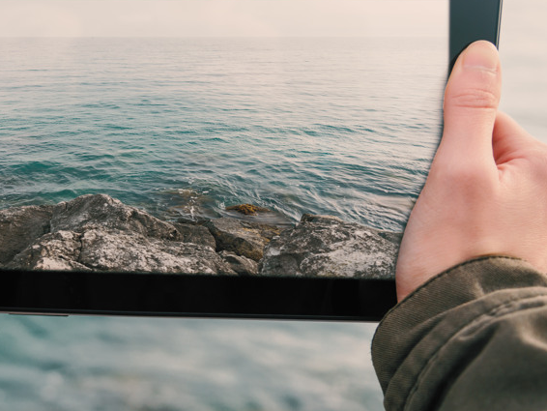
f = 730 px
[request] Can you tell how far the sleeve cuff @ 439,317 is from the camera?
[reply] 26 centimetres
